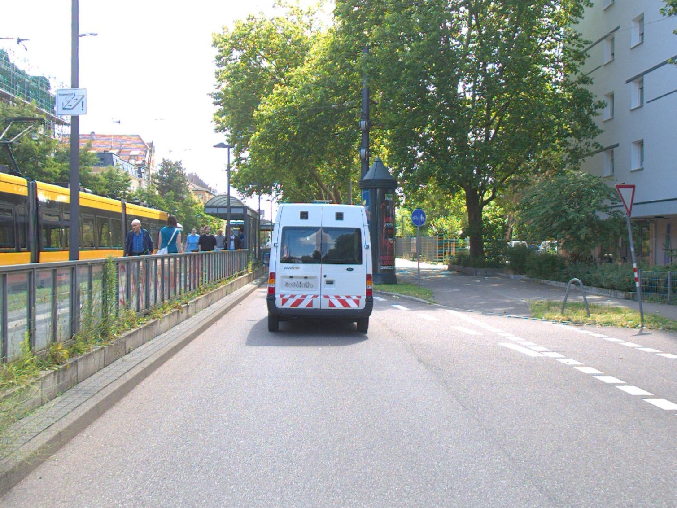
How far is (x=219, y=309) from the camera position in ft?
56.2

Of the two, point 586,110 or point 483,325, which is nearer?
point 483,325

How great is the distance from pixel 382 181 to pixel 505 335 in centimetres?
1773

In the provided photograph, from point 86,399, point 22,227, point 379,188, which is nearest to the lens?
point 86,399

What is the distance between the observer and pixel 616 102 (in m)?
36.0

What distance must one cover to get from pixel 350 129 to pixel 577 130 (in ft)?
54.2

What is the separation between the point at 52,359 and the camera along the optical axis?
6999 millimetres

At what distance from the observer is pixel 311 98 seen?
1468 inches

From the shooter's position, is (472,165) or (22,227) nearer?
(22,227)

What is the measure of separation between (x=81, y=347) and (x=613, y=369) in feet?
22.3

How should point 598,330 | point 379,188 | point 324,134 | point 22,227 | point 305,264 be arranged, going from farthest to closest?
point 324,134 > point 379,188 > point 22,227 > point 598,330 > point 305,264

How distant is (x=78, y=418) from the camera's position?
20.0 feet

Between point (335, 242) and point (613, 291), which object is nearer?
point (335, 242)

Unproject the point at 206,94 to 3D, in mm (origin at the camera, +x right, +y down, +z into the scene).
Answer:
(-8519, -9807, 46837)

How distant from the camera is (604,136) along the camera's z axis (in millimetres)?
37430

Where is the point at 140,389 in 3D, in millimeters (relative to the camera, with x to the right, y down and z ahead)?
(-2177, 1422, 7995)

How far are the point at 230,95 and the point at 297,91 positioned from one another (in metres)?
10.4

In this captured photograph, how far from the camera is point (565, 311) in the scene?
17835 millimetres

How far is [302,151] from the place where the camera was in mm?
40095

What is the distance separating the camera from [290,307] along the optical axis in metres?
12.5

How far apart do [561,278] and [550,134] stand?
10288 mm

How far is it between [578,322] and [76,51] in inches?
491

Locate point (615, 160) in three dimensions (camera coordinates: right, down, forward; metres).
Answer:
(13.89, -4.46, 36.11)
